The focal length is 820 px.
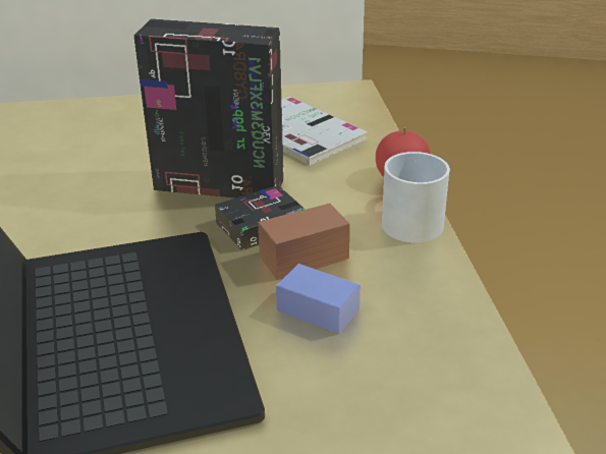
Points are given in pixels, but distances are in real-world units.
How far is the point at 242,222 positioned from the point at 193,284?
0.11 meters

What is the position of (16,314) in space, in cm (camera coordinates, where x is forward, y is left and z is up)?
(84.5, 28.9, -8.8)

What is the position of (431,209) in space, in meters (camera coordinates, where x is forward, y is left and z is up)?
(0.971, -0.152, 0.021)

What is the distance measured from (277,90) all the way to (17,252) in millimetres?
361

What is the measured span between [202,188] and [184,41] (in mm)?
201

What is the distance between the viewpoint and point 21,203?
1.08 m

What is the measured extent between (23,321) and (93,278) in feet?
0.31

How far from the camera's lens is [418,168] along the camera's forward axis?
40.22 inches

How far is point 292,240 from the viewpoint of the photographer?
0.92 meters

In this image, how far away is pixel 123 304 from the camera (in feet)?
2.90

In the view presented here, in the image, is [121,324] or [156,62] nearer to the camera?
[121,324]

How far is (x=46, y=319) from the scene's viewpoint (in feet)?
2.84

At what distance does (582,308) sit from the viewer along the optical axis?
7.411ft

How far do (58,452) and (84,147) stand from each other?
0.59m

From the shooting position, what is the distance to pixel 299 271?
0.89m

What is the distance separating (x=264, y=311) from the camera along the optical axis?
0.89m

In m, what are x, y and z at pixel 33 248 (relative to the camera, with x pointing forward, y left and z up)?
(0.992, 0.320, -0.026)

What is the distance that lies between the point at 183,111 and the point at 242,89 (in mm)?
85

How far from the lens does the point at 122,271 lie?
3.060 ft
